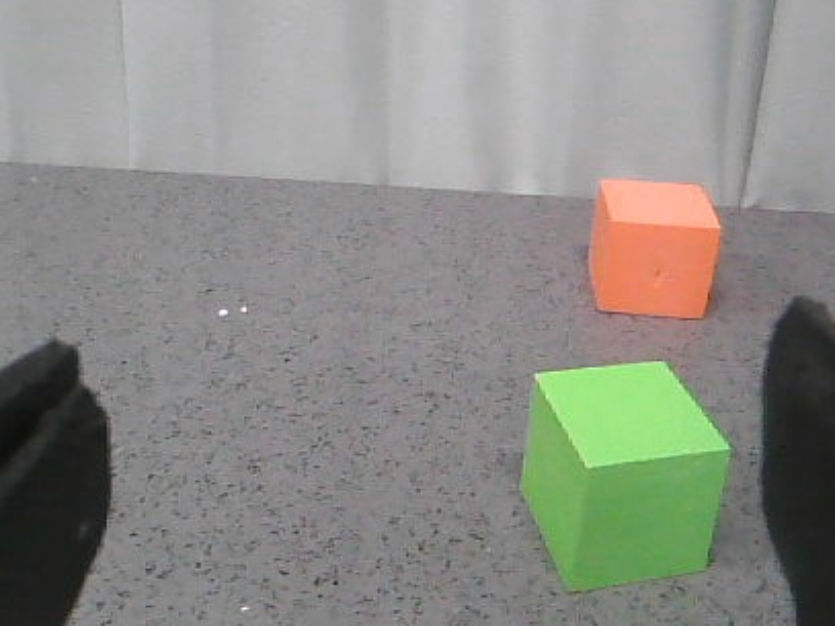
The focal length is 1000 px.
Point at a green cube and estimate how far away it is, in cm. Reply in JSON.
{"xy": [624, 471], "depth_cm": 37.4}
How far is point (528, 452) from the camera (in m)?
0.434
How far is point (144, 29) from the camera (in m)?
0.681
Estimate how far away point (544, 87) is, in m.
0.702
